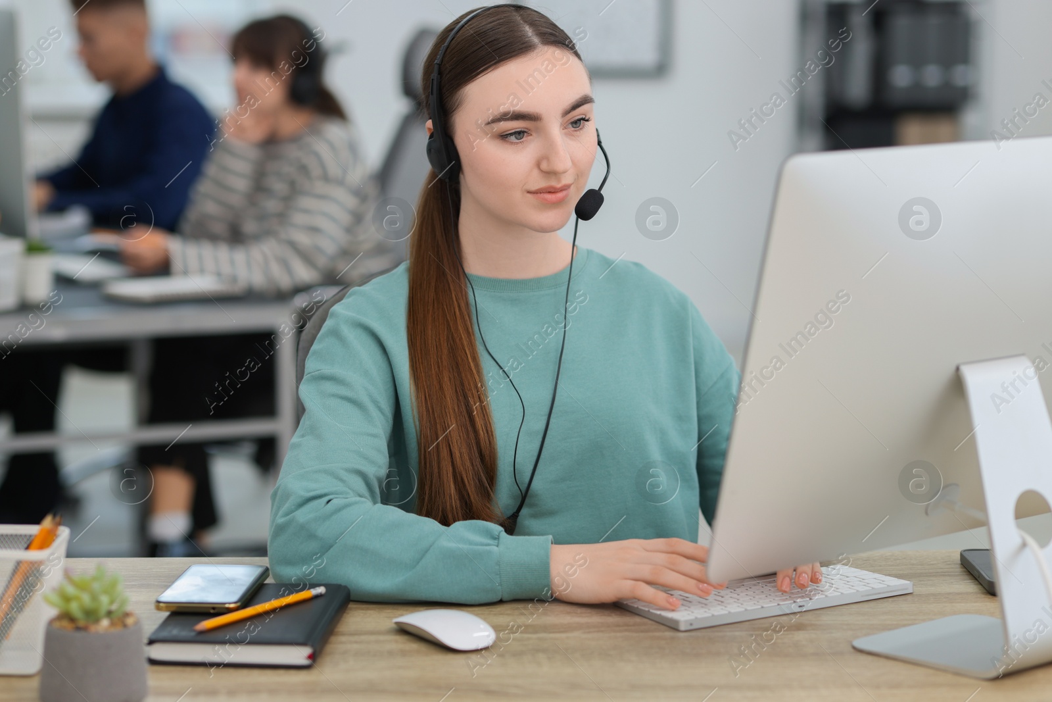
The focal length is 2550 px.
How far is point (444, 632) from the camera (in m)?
2.518
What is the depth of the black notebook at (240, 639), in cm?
248.4
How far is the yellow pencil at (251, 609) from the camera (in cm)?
253.2
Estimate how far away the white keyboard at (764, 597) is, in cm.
263.5
